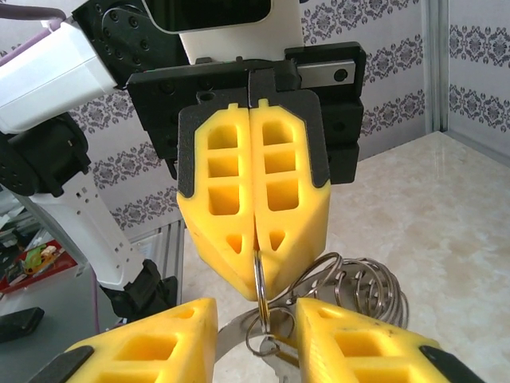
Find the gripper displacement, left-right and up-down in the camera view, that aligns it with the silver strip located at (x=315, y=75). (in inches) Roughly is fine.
The horizontal and vertical correction to target the silver strip located at (x=315, y=75) is 1 in to the right and 2 in up.
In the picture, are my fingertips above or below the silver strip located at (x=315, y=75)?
The fingertips appear below the silver strip located at (x=315, y=75) in the picture.
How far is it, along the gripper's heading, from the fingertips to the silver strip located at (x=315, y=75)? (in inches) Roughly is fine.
The axial distance from the jaws to the silver strip located at (x=315, y=75) is 3 in.
